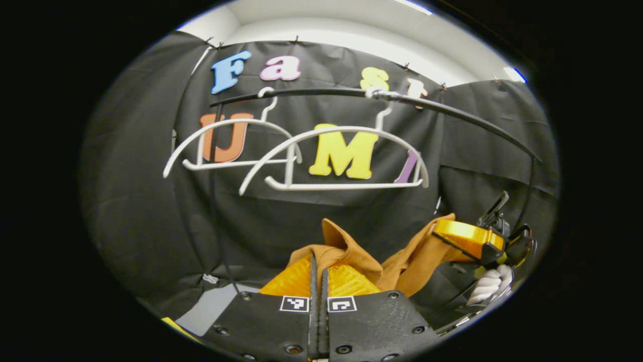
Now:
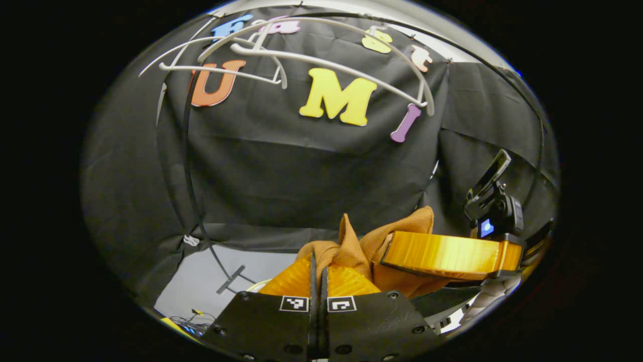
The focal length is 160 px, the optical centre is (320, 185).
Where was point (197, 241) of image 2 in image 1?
[216, 279]
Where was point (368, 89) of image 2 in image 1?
[371, 141]
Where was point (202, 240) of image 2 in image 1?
[221, 279]
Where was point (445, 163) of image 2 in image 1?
[447, 199]
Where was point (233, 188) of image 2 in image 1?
[251, 238]
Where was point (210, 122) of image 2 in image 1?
[226, 179]
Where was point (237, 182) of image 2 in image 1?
[255, 233]
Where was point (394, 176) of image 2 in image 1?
[400, 218]
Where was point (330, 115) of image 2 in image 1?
[337, 172]
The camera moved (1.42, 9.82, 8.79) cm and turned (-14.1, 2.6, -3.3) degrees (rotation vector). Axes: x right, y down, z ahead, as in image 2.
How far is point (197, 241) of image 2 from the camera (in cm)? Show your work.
Same point in image 1: (216, 279)
Lens distortion: too large to triangulate
Estimated depth ~ 76.0 cm
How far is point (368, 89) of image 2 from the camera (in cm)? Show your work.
Same point in image 1: (371, 141)
Lens distortion: too large to triangulate
Estimated depth ~ 62.6 cm
